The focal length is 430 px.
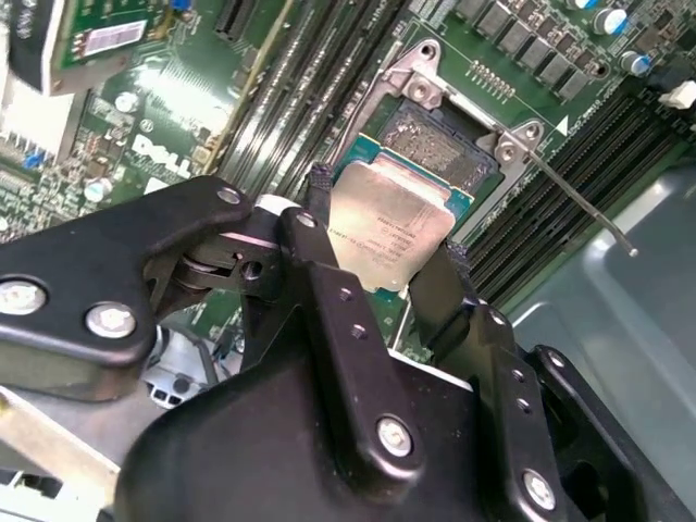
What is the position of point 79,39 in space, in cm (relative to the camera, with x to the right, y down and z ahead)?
(-6.6, -5.4, 10.5)

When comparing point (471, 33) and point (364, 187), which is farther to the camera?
point (471, 33)

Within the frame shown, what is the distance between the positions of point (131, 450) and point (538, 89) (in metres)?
0.182

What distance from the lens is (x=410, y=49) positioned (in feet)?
0.539

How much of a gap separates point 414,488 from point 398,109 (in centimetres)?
14.5

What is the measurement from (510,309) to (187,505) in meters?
0.212

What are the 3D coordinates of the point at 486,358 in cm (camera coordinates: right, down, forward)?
(3.2, 2.3, 9.8)

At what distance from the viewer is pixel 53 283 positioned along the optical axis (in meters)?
0.061

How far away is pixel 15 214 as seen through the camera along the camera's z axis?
8.17 inches

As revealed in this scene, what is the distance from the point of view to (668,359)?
0.155 meters

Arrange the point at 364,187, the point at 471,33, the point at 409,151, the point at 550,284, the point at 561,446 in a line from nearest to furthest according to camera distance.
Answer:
the point at 561,446, the point at 364,187, the point at 471,33, the point at 409,151, the point at 550,284

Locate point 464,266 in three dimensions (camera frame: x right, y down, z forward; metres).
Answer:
(0.039, 0.003, 0.141)

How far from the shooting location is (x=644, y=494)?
8.0 centimetres

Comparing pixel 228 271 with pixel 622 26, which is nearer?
pixel 228 271

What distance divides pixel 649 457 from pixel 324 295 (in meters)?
0.137

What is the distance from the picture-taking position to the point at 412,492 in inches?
2.48

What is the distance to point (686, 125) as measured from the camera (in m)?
0.168

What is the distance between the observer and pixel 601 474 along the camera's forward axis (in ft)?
0.289

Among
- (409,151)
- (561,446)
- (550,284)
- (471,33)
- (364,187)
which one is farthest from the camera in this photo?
(550,284)

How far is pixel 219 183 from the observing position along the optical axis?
107 mm

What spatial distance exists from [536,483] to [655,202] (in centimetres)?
17.8

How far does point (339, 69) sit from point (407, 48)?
0.027 meters
